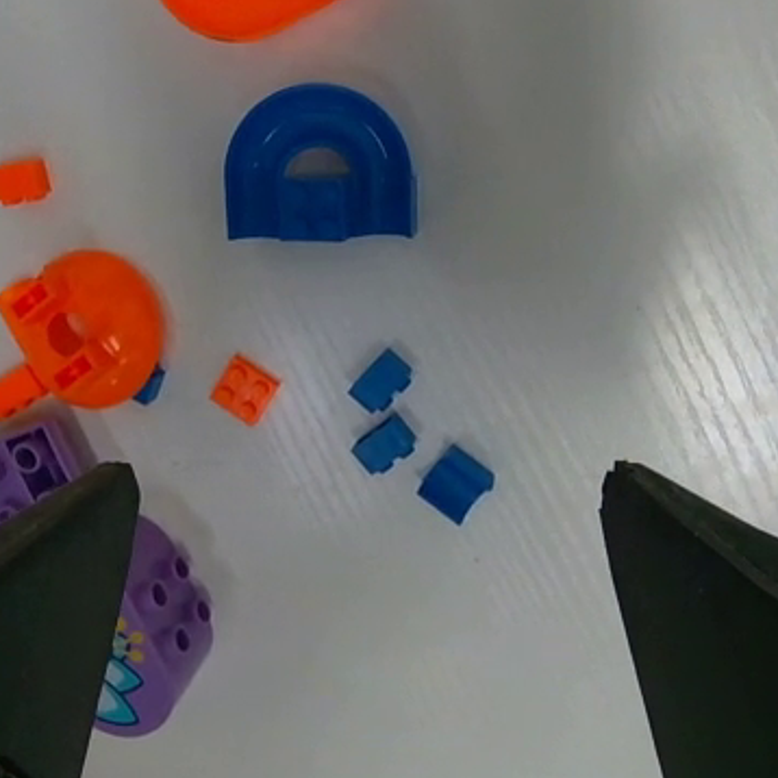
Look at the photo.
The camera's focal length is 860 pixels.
If you stood behind the camera looking the way it points, which hand would be on the side of the purple brick @ (161,642): left or right?
left
In the camera image, is it false that the blue rounded lego @ (364,201) isn't on the purple brick @ (161,642)'s left?
no
Reading the image line by line, starting at the top like a page of text, which of the purple brick @ (161,642) or the blue rounded lego @ (364,201) comes earlier?
the blue rounded lego
Reading the photo row by row from the bottom, which of the purple brick @ (161,642) or the blue rounded lego @ (364,201) would you reach first?
the purple brick
